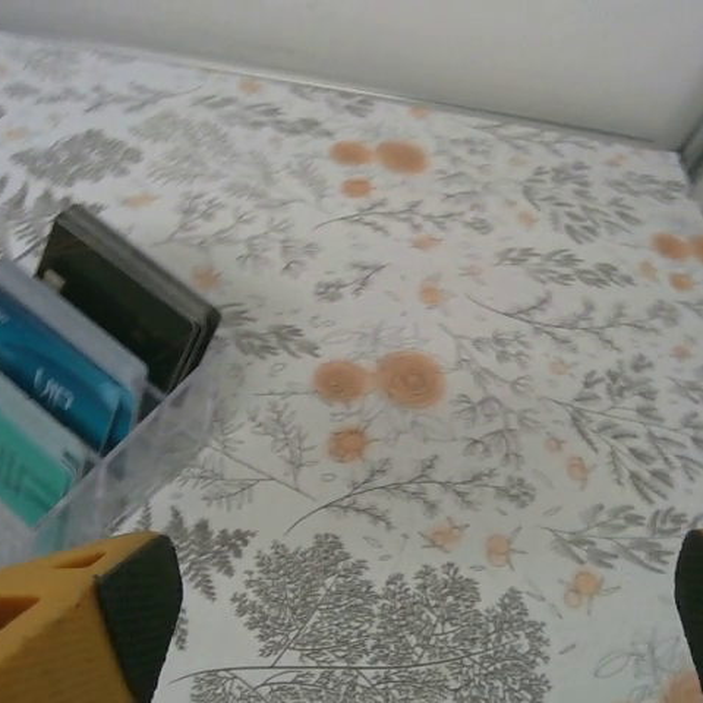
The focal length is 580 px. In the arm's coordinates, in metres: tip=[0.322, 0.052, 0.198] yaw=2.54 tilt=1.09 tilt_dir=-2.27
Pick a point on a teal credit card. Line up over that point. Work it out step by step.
Teal credit card: at (15, 450)
Going straight down, the gripper lands at: (344, 682)
Error right in the picture ≈ -0.140 m
Error up in the picture ≈ 0.074 m
Picture right, in the arm's axes = (cos(yaw), sin(yaw)) = (cos(2.54), sin(2.54)) = (-0.824, 0.566)
Picture up, in the arm's axes = (-sin(yaw), cos(yaw)) = (-0.566, -0.824)
Move = error right * picture right + error up * picture up = -0.140 * (-0.824, 0.566) + 0.074 * (-0.566, -0.824) = (0.073, -0.140) m
Goal = tip + move = (0.322, 0.052) + (0.073, -0.140) = (0.395, -0.088) m
Length of the move = sqrt(0.073^2 + (-0.140)^2) = 0.158 m
Already lined up (within 0.02 m)? 0.158 >= 0.02, so no
